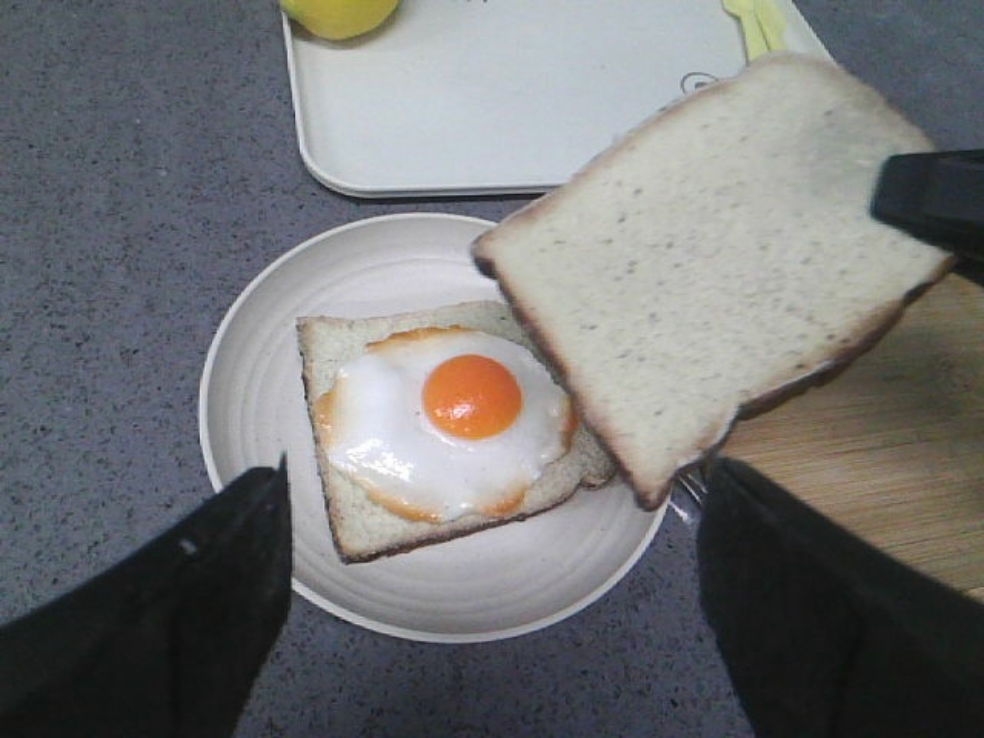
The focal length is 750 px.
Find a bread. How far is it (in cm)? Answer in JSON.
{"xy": [709, 269], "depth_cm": 23.4}
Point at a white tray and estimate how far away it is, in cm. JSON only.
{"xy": [469, 96], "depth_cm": 46.1}
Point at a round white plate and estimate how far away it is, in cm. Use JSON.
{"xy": [511, 580], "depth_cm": 29.6}
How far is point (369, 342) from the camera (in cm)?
32.4
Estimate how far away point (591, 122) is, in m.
0.470
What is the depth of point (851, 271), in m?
0.228
